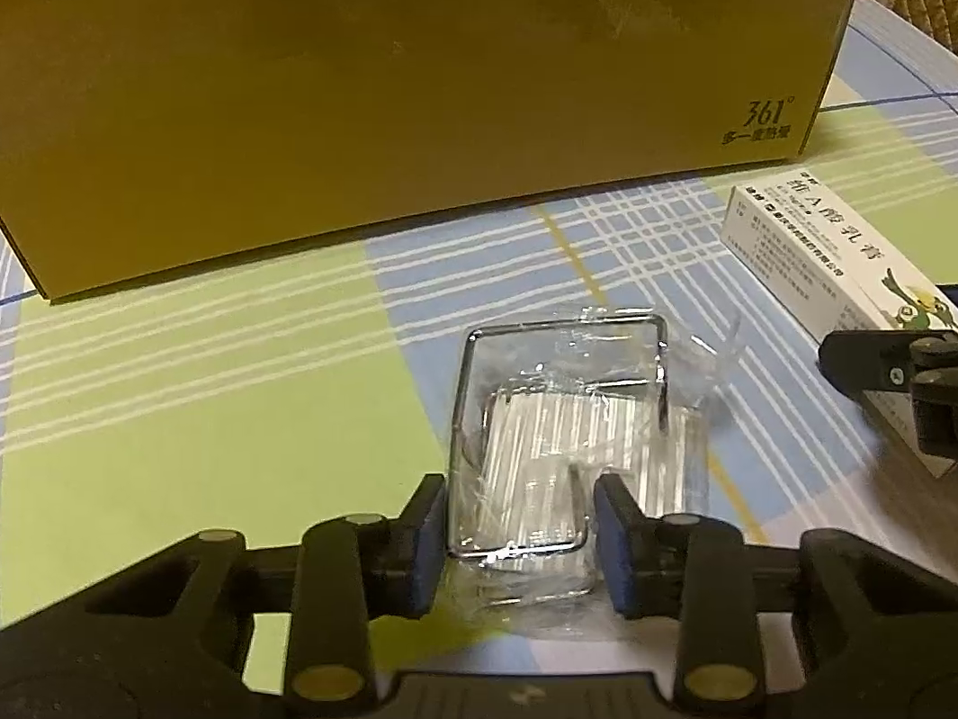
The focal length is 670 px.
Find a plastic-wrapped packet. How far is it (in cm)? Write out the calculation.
Pixel: (558, 399)
Edges: (558, 633), (597, 309)
Size in pixels = sqrt((597 - 558)^2 + (633 - 309)^2) = 326 px
True size ≈ 8.3 cm
Depth = focal length * true size / size in pixels = 670 * 8.3 / 326 = 17.1 cm
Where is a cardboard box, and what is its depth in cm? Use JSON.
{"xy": [263, 34], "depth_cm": 17.0}
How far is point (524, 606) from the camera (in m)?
0.143
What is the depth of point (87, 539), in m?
0.158
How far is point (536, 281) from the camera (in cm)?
23.5
